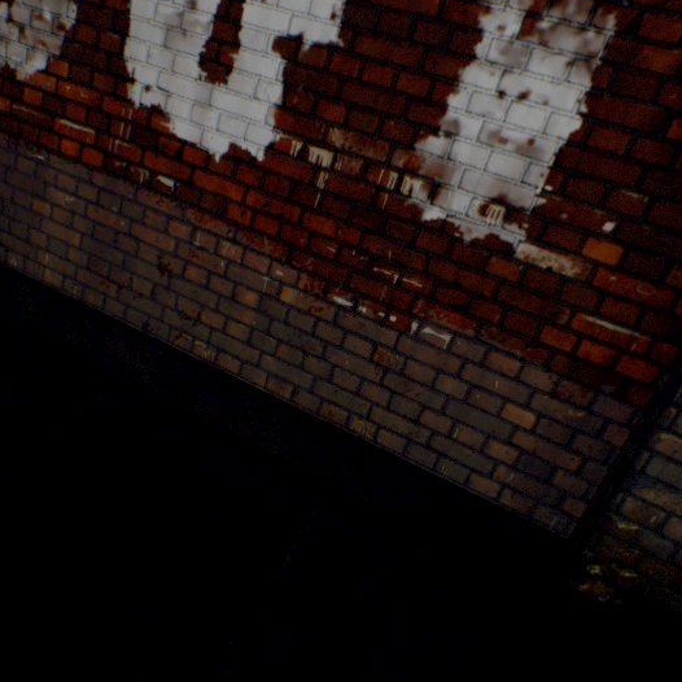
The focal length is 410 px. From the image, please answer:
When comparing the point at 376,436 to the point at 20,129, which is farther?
the point at 20,129

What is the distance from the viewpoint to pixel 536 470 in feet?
5.73

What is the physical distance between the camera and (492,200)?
168cm

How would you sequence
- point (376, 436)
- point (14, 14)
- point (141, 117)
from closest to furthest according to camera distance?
1. point (376, 436)
2. point (141, 117)
3. point (14, 14)

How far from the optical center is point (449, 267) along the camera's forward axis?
69.9 inches

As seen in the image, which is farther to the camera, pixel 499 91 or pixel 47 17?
pixel 47 17

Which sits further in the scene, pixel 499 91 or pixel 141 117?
pixel 141 117

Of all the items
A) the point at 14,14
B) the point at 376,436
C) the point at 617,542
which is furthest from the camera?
the point at 14,14

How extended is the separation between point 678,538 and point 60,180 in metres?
3.40

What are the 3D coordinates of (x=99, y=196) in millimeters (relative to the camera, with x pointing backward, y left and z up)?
(-2382, 1307, 779)

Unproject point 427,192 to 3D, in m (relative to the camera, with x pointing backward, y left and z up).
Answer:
(-1.77, -0.37, 0.62)

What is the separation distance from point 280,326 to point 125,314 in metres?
0.98

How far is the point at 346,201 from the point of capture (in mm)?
1898

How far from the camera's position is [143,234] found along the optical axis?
7.59 ft

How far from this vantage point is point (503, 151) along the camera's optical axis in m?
1.65

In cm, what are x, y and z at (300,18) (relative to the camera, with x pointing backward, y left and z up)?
(-187, 17, 138)

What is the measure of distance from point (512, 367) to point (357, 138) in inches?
47.1

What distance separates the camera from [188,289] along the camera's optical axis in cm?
226

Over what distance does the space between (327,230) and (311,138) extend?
404 millimetres

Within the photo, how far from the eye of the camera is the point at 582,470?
1.68m

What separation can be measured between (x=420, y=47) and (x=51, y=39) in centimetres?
198

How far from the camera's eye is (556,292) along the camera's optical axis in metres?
1.64

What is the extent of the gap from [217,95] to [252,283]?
2.89 ft
